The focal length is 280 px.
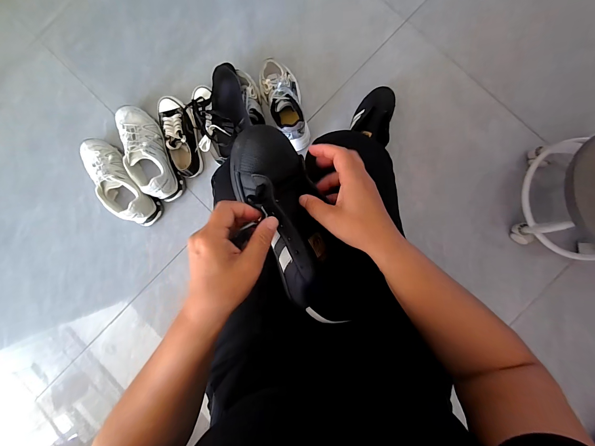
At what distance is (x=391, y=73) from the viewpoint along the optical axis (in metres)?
0.853

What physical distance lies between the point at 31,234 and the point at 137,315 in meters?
0.477

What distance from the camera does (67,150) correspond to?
0.918m

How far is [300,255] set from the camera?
12.29 inches

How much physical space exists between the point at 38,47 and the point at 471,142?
145.7cm

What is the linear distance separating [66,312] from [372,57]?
48.83 inches

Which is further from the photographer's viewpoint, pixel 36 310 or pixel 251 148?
pixel 36 310

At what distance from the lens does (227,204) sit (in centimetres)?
28.1

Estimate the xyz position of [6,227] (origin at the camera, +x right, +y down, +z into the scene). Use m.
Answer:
(-0.998, 0.014, 0.969)

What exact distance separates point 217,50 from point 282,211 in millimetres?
831

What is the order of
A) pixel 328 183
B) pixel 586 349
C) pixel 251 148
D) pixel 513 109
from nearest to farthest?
pixel 251 148 < pixel 328 183 < pixel 586 349 < pixel 513 109

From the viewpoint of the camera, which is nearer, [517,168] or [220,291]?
[220,291]

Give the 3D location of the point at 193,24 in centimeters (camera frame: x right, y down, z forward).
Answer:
(-33.7, -64.0, 91.0)

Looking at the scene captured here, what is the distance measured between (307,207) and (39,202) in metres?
1.066

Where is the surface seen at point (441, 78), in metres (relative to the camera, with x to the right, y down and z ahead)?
(0.435, -0.437, 0.853)

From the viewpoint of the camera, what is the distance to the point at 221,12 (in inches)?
35.87

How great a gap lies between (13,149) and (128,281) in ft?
2.026

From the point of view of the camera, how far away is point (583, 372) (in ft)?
2.446

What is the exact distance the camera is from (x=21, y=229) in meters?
0.960

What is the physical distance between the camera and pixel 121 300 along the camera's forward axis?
0.865 m

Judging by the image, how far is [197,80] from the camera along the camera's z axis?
0.895 meters

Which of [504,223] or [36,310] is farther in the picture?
[36,310]

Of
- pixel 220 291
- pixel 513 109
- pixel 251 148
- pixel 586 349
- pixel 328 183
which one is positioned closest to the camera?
pixel 220 291
